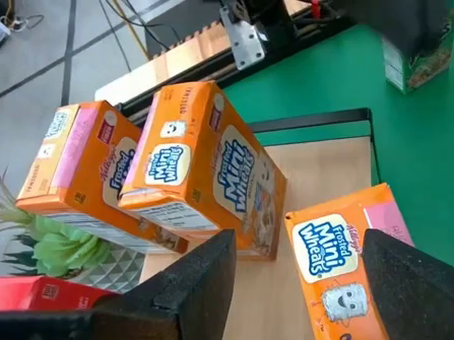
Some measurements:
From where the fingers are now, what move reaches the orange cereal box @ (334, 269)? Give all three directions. Right by 1.1 cm, down by 0.9 cm, back by 0.2 cm
